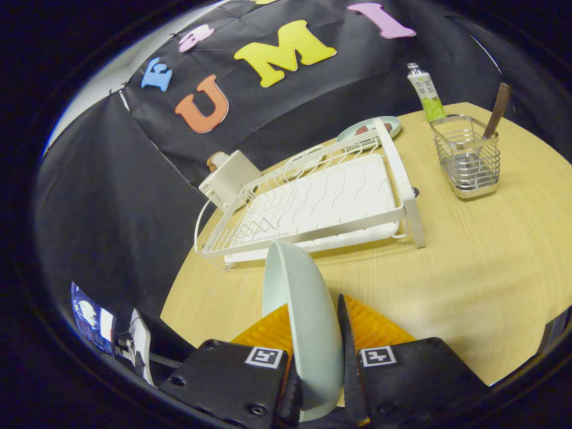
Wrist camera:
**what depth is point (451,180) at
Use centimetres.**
21.0 cm

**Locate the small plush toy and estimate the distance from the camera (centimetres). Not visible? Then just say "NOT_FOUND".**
NOT_FOUND

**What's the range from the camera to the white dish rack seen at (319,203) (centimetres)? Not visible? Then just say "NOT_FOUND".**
38.9 cm

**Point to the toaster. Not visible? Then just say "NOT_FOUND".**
NOT_FOUND

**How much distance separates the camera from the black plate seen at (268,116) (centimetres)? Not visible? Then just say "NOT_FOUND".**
NOT_FOUND

